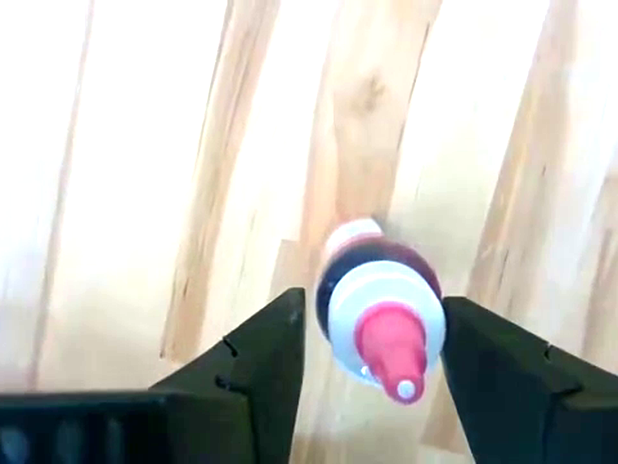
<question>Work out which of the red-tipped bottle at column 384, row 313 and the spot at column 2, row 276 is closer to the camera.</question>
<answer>the red-tipped bottle at column 384, row 313</answer>
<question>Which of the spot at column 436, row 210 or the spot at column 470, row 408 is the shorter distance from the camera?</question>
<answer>the spot at column 470, row 408</answer>
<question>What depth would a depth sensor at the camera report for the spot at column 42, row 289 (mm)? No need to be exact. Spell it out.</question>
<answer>one hundred ninety-two millimetres</answer>
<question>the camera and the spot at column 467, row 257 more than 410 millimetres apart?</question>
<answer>no</answer>
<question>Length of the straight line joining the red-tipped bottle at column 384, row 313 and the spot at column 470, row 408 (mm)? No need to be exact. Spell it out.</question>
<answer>twenty-seven millimetres</answer>
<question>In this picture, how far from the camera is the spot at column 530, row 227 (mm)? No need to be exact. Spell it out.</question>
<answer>one hundred ninety-one millimetres</answer>
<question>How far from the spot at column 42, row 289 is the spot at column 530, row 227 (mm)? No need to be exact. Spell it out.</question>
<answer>two hundred twenty-five millimetres</answer>
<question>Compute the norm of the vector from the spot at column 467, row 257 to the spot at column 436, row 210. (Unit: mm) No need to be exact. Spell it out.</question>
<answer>twenty-seven millimetres</answer>
